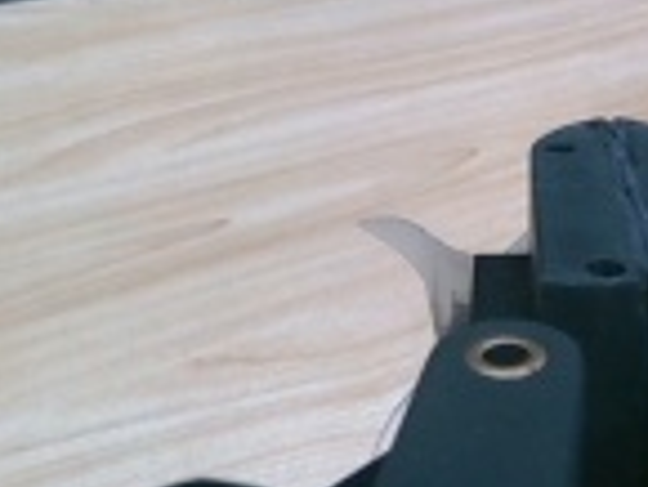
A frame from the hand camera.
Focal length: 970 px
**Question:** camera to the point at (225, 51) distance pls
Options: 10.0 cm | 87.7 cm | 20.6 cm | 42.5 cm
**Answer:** 42.5 cm

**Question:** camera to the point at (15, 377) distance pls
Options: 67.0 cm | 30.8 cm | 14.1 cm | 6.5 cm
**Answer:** 30.8 cm

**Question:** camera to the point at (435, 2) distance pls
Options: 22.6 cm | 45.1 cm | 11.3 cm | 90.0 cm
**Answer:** 45.1 cm

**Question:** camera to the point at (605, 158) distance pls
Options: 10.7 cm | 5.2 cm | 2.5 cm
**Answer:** 10.7 cm

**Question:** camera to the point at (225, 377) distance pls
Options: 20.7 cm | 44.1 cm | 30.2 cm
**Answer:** 30.2 cm

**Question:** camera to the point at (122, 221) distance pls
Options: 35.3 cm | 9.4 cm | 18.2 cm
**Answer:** 35.3 cm

